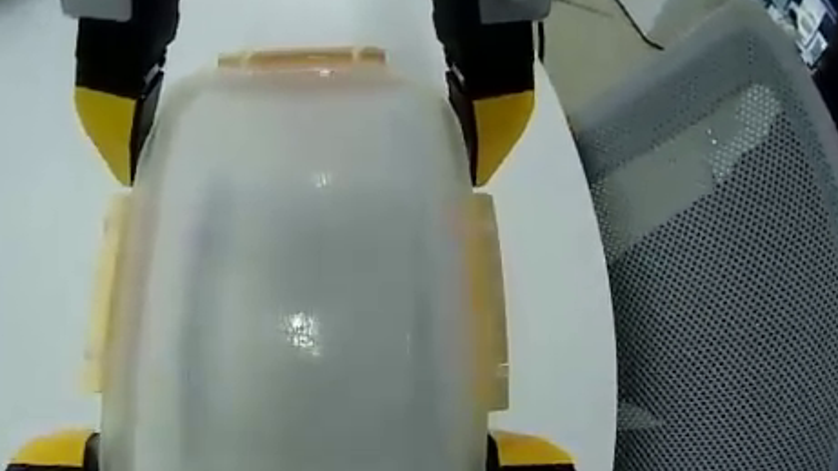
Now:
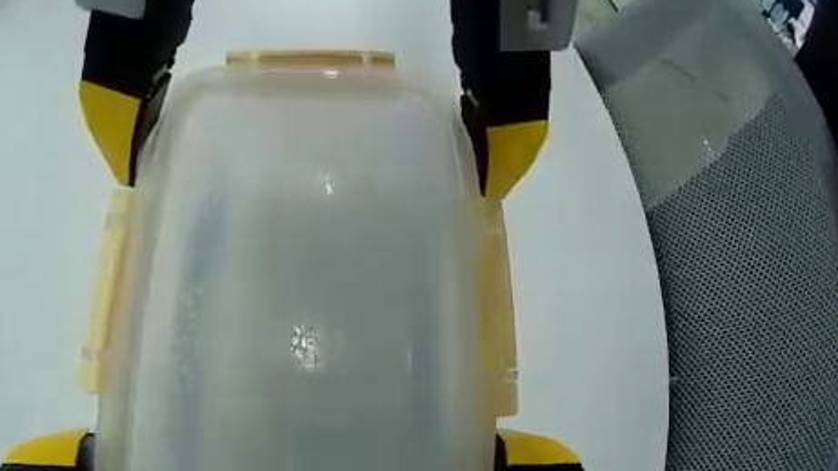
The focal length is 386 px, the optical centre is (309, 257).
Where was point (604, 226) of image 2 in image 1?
[549, 419]
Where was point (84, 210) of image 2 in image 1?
[3, 387]
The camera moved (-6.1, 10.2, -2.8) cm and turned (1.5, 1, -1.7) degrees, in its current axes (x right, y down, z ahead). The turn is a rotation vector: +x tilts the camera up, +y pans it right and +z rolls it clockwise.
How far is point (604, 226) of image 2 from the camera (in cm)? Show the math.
Match in image 1: (549, 419)
Lens distortion: too large to triangulate
Depth ≈ 17.4 cm
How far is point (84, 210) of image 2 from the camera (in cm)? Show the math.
Match in image 1: (3, 387)
Lens distortion: too large to triangulate
Depth ≈ 18.8 cm
